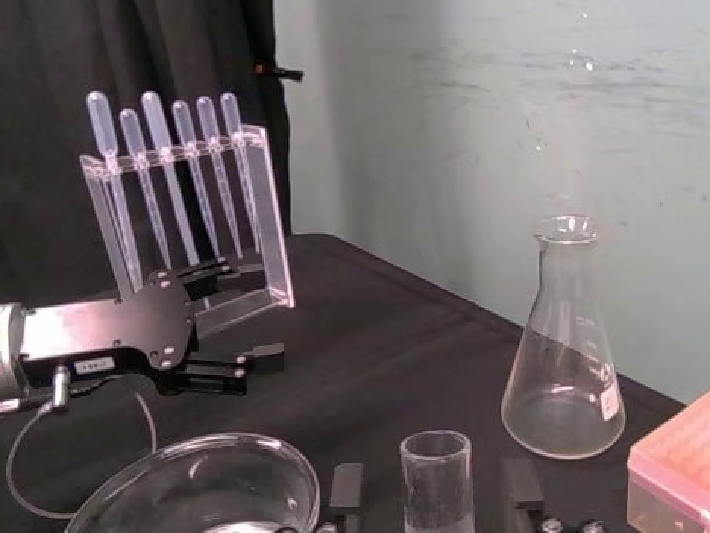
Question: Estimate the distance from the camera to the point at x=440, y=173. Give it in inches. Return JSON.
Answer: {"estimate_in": 40.8}

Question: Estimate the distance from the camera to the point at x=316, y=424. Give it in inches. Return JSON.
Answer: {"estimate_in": 18.0}

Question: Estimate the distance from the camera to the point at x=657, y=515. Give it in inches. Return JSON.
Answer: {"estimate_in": 12.0}

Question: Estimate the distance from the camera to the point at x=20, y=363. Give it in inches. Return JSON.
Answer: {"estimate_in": 13.9}

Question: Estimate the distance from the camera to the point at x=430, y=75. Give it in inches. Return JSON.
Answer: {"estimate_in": 38.6}

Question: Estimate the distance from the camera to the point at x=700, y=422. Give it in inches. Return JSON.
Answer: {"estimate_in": 12.6}

